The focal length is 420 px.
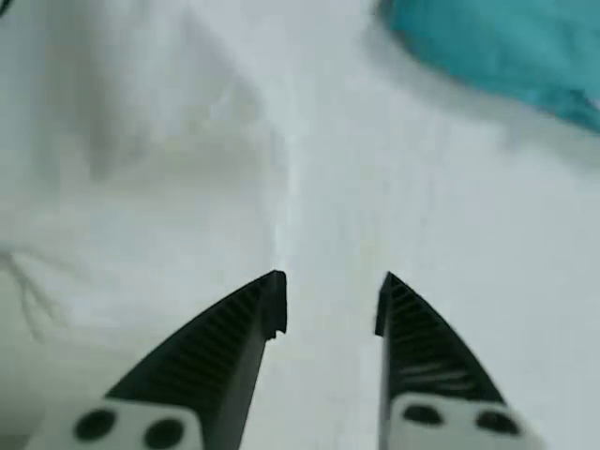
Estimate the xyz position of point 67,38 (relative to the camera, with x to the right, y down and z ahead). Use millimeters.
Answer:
(-103, -82, 194)

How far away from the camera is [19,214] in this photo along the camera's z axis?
7.93 inches

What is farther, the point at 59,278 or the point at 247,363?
the point at 59,278

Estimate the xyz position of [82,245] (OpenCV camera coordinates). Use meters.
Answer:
(-0.102, 0.013, 0.205)

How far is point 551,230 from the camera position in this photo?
0.22m

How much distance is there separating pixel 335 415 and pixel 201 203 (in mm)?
131

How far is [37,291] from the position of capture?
0.21 m

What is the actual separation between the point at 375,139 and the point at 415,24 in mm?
53

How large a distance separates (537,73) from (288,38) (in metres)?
0.11

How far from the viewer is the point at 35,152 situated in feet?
0.65

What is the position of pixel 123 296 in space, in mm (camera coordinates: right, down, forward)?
(-84, 38, 209)

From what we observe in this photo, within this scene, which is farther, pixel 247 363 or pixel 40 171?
pixel 40 171

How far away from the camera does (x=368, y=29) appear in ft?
0.67

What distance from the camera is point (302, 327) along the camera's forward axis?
0.22 meters

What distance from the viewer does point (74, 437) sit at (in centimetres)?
7.0

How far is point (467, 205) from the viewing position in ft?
0.72

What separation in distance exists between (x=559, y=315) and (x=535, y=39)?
0.14 meters

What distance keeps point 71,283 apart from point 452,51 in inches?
8.16

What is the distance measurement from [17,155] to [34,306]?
0.07 metres

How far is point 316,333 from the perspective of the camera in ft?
0.72
